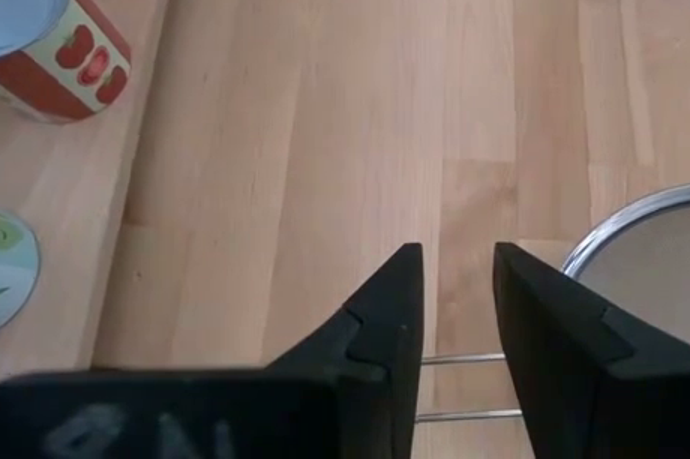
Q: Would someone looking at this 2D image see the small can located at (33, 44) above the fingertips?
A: Yes.
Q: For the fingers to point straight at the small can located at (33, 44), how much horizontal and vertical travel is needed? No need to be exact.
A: The offset is 6 inches to the left and 2 inches up.
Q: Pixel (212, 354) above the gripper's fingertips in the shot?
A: No.
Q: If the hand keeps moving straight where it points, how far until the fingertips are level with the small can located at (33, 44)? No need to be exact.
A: About 4 inches along the axis.
